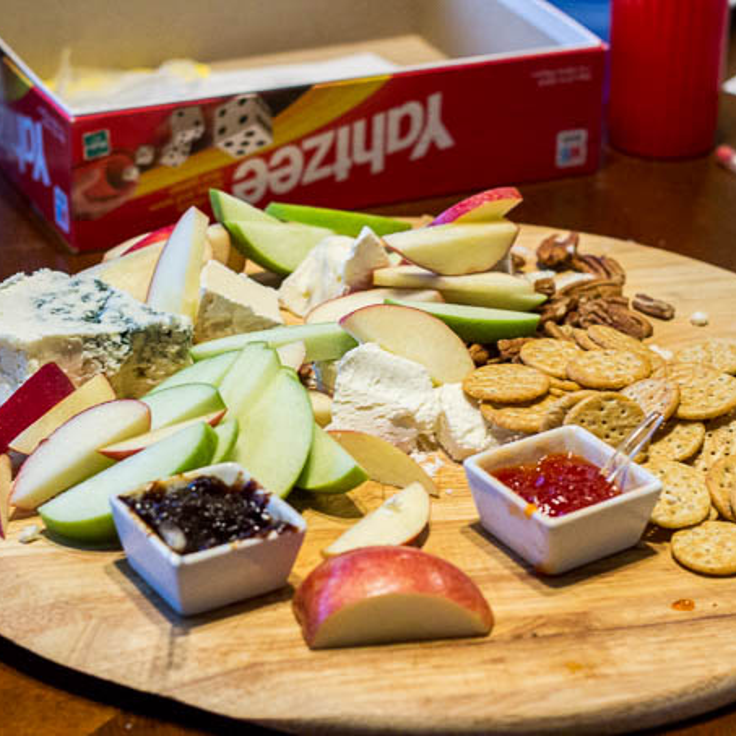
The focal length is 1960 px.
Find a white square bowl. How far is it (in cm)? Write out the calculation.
Location: (567, 527)
Endpoints: (470, 488), (649, 520)
Size in the image = √((649 - 470)² + (520 - 488)²) = 182 px
Real size ≈ 7.0 cm
Depth = focal length × real size / size in the image = 1960 × 7.0 / 182 = 75.4 cm
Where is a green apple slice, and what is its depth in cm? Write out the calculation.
Location: (121, 480)
Endpoints: (49, 530), (215, 432)
Size in the image = √((215 - 49)² + (530 - 432)²) = 193 px
Real size ≈ 7.5 cm
Depth = focal length × real size / size in the image = 1960 × 7.5 / 193 = 76.2 cm
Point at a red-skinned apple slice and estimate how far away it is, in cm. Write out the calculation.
Location: (389, 600)
Endpoints: (293, 600), (484, 600)
Size in the image = 484 - 293 = 191 px
Real size ≈ 6.9 cm
Depth = focal length × real size / size in the image = 1960 × 6.9 / 191 = 70.8 cm
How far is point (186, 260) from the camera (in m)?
0.885
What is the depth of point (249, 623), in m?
0.722
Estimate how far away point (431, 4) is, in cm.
119.4
